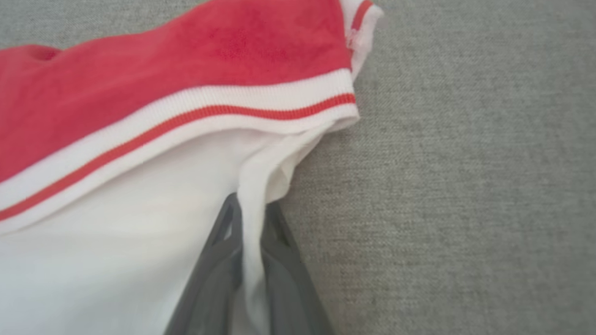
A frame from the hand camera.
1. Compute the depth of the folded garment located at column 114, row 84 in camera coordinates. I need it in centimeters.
10.0 cm.
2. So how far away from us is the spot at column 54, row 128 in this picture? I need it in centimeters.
9.7 cm.
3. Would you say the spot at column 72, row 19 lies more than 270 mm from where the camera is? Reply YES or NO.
NO.
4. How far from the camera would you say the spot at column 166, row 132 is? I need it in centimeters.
9.6 cm.
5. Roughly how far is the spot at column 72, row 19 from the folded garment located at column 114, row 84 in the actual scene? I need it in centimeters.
7.3 cm.
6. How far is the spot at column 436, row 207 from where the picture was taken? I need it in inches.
3.9 in.
